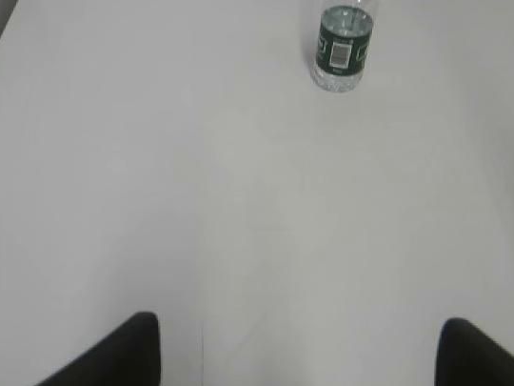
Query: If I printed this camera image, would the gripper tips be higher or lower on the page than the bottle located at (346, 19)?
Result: lower
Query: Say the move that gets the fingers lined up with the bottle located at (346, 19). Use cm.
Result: 5.0 cm to the right and 8.5 cm up
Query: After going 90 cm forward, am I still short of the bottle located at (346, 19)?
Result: no
